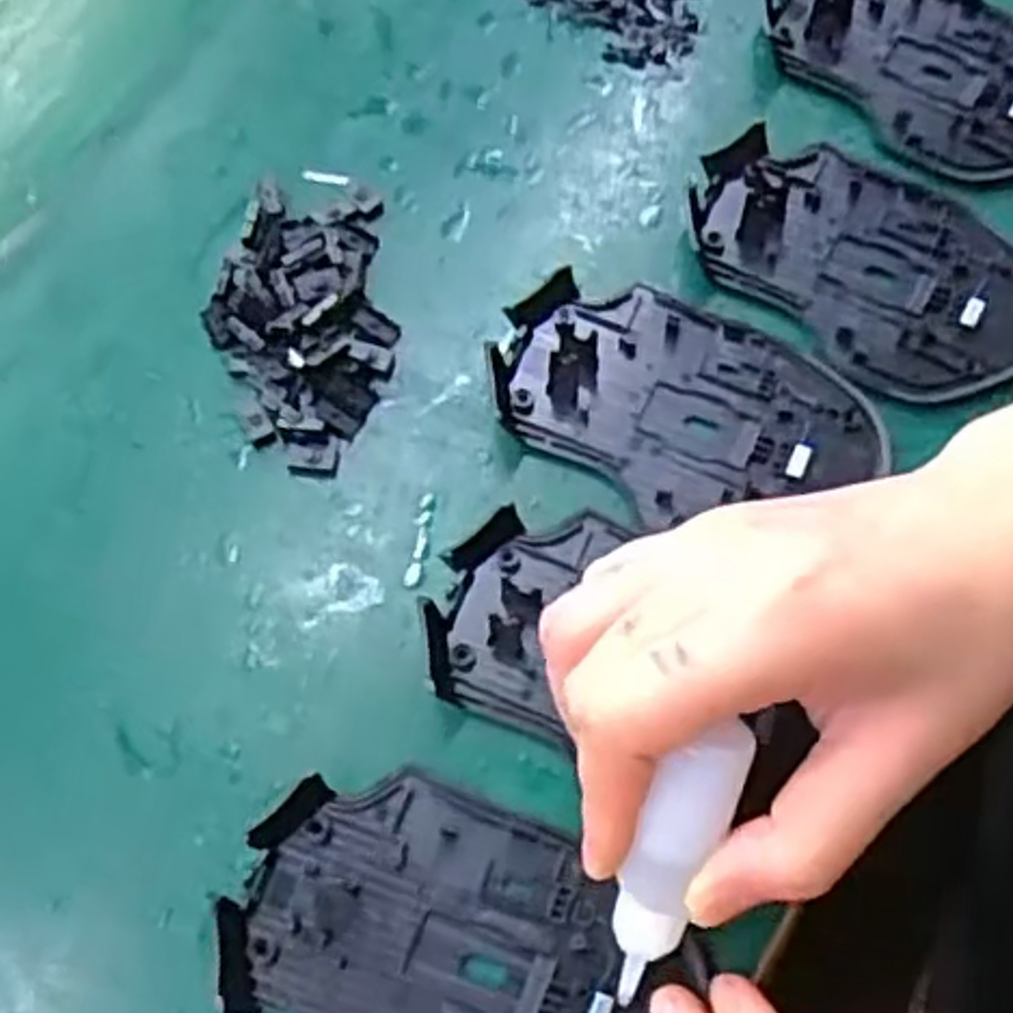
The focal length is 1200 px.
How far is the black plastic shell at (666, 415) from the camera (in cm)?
35.3
